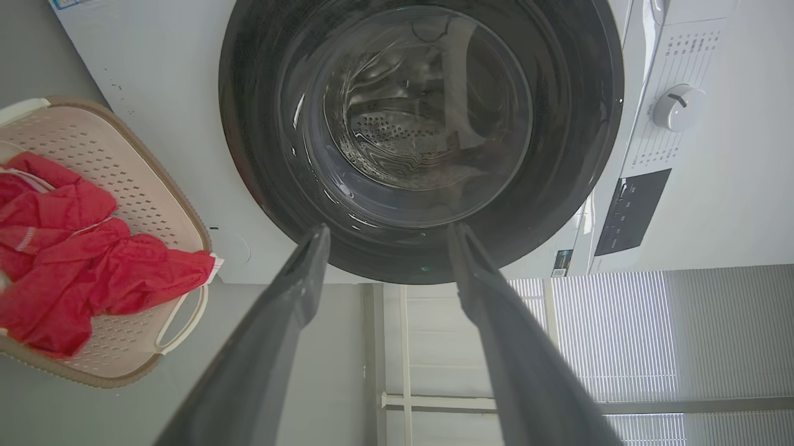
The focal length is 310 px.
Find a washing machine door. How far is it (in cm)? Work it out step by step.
Pixel: (571, 143)
Opposite edges: (227, 142), (613, 142)
Size in the image = 613 - 227 = 386 px
True size ≈ 49.9 cm
Distance from the camera = focal length * true size / size in the image = 310 * 49.9 / 386 = 40.1 cm
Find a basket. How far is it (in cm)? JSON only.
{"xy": [155, 186], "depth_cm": 41.7}
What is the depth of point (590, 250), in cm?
51.8
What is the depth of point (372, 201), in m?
0.517
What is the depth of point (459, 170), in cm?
47.9
